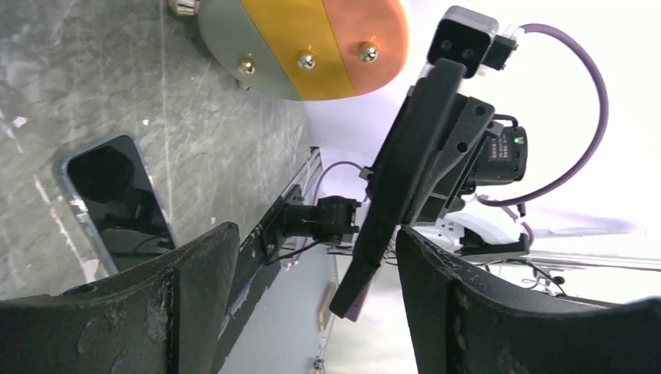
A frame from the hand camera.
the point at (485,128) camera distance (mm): 247
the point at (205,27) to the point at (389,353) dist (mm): 1307
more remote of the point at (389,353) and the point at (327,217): point at (389,353)
